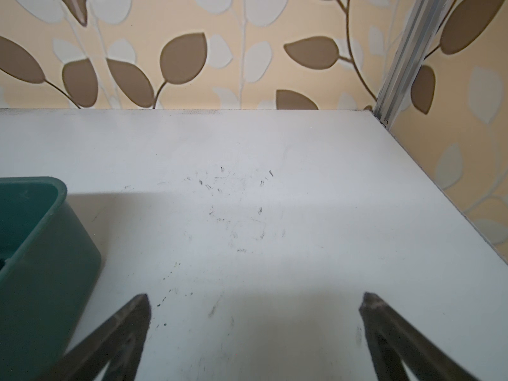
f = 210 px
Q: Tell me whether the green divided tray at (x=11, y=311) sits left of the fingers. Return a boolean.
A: true
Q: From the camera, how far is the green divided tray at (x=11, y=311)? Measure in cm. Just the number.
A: 11.7
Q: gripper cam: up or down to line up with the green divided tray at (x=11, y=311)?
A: down
